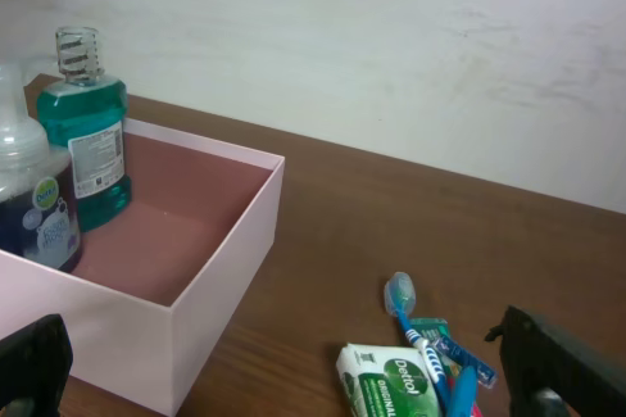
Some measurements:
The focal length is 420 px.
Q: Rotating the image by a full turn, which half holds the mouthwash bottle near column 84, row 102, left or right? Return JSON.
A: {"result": "left"}
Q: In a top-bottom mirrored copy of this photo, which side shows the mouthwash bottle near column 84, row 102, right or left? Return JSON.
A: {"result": "left"}
